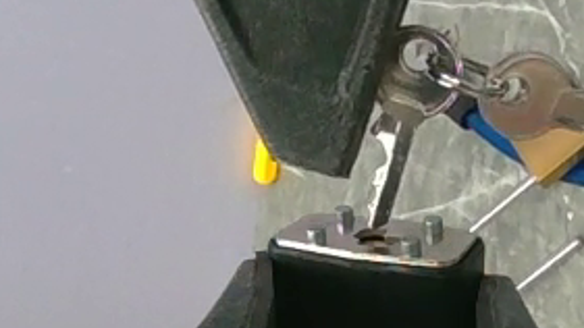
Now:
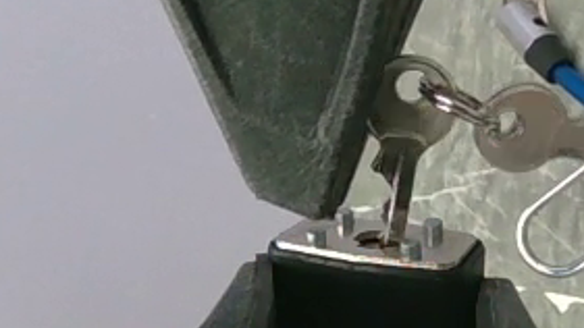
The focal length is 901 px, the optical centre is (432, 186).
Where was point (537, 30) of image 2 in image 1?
hidden
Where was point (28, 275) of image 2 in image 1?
out of view
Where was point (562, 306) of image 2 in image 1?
out of view
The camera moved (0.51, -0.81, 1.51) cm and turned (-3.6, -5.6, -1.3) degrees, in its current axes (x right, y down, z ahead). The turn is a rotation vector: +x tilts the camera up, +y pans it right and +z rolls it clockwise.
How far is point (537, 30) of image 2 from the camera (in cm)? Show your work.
Same point in image 1: hidden, so can't triangulate
Estimated depth ~ 54.3 cm
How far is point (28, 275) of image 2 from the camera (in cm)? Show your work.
Same point in image 1: out of view, so can't triangulate
Estimated depth ~ 61.9 cm
